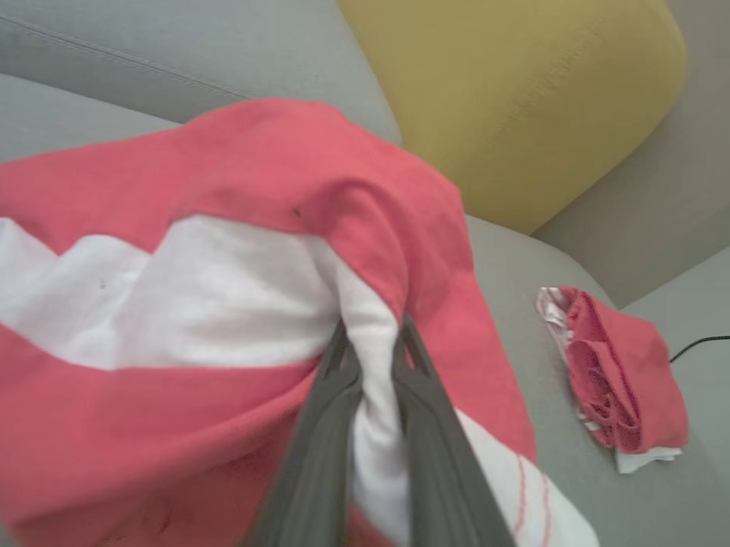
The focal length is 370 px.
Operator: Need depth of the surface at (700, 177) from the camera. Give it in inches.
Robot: 22.5 in
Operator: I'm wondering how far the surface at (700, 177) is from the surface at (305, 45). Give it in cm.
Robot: 64.6 cm
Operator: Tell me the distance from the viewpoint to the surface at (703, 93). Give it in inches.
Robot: 22.8 in
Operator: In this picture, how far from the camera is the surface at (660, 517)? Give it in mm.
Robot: 296 mm
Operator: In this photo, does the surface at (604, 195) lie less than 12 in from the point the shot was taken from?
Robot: no
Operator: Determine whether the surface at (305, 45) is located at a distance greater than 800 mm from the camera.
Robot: no
